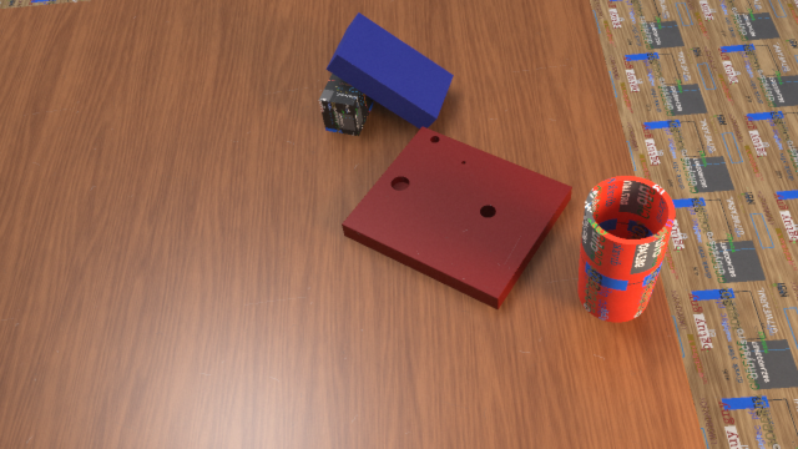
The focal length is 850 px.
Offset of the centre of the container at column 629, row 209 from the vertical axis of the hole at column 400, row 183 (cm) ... 24.1cm
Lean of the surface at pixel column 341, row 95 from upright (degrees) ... 90°
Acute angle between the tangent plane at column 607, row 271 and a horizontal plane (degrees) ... 89°
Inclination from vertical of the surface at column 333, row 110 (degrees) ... 0°
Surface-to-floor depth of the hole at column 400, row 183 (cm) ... 0.9cm
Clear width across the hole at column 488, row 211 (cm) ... 1.6cm
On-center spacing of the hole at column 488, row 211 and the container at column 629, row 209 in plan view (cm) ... 14.4cm
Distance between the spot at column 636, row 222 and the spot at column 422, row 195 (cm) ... 22.1cm
